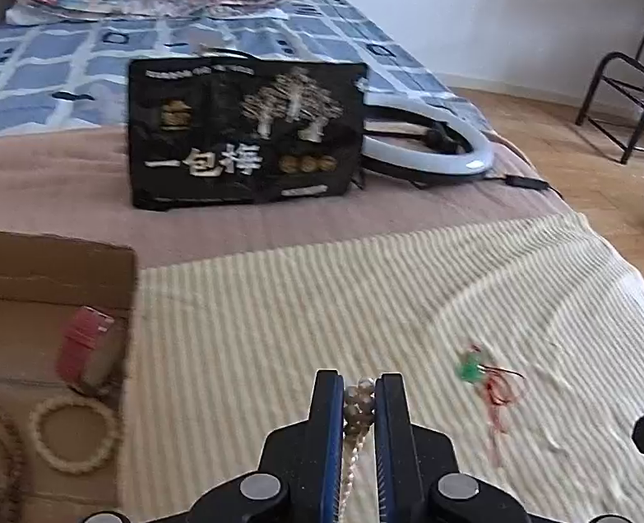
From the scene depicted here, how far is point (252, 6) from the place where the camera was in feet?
3.619

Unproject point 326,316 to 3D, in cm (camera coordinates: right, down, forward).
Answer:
(0.4, 4.4, 40.7)

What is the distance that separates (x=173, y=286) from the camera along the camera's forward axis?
1.320ft

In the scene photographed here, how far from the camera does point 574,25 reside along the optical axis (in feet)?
6.047

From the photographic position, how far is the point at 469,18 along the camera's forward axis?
1.748 metres

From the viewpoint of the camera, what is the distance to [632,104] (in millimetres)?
2086

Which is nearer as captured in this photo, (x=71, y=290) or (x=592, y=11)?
(x=71, y=290)

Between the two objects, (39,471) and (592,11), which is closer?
(39,471)

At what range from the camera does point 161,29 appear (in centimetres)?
98.0

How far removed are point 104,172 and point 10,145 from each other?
0.483 ft

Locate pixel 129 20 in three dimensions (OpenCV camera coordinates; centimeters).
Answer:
(-44.5, -54.3, 100.5)

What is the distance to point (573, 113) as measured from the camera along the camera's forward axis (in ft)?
6.714

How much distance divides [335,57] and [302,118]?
0.583 metres

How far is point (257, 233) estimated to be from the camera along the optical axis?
1.569 feet

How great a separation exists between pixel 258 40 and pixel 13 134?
590 mm

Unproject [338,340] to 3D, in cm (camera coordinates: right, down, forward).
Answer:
(1.2, 6.1, 38.9)

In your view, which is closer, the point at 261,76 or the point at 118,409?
the point at 118,409

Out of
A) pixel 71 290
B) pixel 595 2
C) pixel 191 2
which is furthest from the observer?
pixel 595 2

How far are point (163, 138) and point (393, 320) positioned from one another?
264 millimetres

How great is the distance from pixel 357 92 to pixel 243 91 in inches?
4.53

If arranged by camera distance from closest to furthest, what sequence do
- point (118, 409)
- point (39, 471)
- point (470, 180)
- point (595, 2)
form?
point (39, 471) < point (118, 409) < point (470, 180) < point (595, 2)

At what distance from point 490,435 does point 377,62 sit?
88.4 cm

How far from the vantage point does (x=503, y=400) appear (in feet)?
1.194
